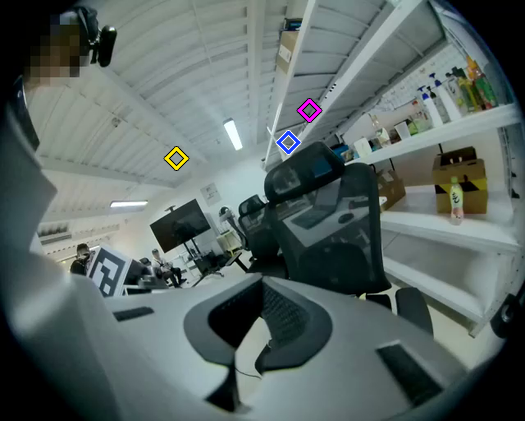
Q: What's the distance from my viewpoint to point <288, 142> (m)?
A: 2.24m.
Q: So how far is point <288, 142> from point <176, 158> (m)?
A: 2.73m.
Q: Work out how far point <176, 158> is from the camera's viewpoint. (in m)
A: 2.66m.
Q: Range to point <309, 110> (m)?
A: 1.36m.
